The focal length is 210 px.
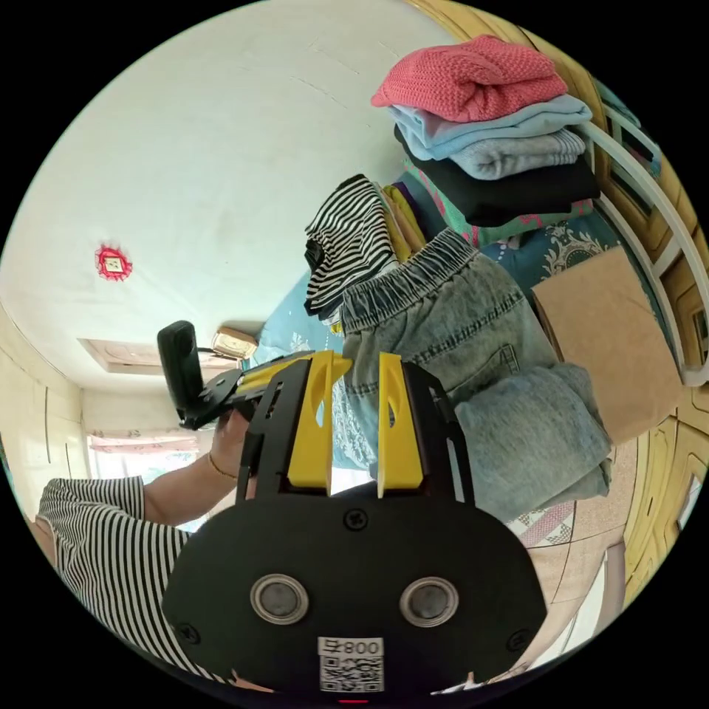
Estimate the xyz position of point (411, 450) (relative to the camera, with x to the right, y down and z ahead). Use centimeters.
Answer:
(2.0, 3.2, 6.8)

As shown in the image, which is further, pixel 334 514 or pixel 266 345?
pixel 266 345

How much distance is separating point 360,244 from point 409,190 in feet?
0.863

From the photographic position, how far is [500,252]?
36.4 cm

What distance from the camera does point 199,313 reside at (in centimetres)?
110.2

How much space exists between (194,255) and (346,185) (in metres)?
0.748

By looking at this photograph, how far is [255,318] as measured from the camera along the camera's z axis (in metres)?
1.331

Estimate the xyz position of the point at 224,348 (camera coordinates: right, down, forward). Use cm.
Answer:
(-110.9, -9.9, 155.2)

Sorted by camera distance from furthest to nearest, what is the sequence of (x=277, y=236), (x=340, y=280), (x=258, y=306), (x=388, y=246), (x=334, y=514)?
(x=258, y=306) > (x=277, y=236) > (x=340, y=280) > (x=388, y=246) > (x=334, y=514)

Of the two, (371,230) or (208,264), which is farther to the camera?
(208,264)

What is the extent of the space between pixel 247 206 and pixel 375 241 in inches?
22.53

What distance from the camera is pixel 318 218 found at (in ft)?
1.696

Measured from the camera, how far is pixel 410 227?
16.13 inches

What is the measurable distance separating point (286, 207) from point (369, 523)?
0.889 meters

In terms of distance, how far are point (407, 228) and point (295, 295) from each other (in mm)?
882

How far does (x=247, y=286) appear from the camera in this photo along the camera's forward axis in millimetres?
1013

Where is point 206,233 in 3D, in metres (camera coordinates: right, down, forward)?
(-0.606, -0.512, 0.617)

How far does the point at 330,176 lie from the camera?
1.772ft

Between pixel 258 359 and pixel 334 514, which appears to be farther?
pixel 258 359

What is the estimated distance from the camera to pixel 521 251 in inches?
12.89

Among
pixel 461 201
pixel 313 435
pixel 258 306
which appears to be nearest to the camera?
pixel 313 435

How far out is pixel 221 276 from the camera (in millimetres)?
876

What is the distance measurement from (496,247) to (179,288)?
1.359 meters
